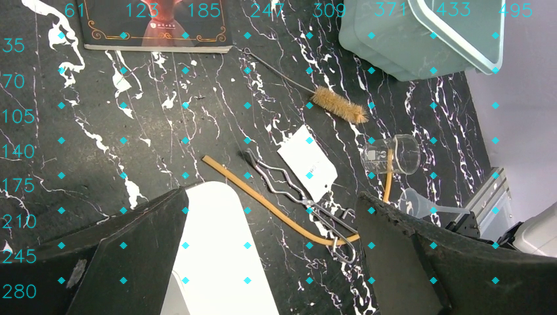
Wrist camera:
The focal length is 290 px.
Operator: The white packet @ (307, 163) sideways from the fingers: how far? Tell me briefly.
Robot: 1.9in right to line up with the white packet @ (307, 163).
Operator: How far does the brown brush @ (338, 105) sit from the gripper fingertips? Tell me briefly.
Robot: The fingertips are 11.4in from the brown brush @ (338, 105).
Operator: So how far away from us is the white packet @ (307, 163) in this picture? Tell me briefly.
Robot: It's 15.4in away.
